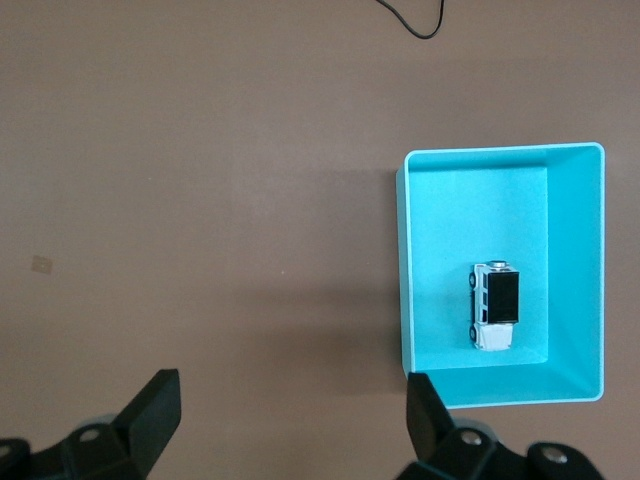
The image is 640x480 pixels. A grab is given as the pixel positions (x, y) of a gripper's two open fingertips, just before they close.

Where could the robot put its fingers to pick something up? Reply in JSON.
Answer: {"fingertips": [[462, 302], [521, 305]]}

